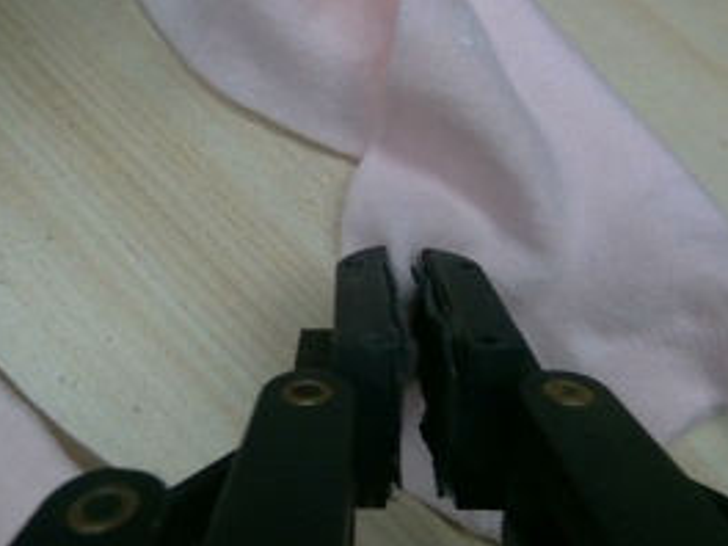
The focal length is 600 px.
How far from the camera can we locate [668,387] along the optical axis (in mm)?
95

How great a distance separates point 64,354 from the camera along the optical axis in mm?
111

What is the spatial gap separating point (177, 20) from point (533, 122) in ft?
0.24

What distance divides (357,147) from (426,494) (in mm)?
67

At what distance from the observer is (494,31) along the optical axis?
3.94 inches

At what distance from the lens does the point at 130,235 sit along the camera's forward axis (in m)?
0.11

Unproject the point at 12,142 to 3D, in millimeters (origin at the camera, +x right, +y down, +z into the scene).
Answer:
(-69, -26, 114)

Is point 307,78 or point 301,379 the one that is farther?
point 307,78

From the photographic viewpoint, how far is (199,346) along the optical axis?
0.370 feet

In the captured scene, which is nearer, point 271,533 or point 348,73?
point 271,533

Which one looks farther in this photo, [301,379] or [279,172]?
[279,172]

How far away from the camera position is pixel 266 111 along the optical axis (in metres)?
0.12

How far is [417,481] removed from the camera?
108 mm

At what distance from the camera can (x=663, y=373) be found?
0.312ft

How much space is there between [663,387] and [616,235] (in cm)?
2.5

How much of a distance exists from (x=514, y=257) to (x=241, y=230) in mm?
52

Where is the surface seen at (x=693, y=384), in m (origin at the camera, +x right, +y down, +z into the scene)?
(0.052, 0.018, 0.095)

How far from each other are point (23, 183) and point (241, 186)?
0.04 m

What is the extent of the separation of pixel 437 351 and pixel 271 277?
4.7 cm

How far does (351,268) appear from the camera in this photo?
89mm

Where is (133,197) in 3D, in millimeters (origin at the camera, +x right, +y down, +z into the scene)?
(-45, -15, 115)
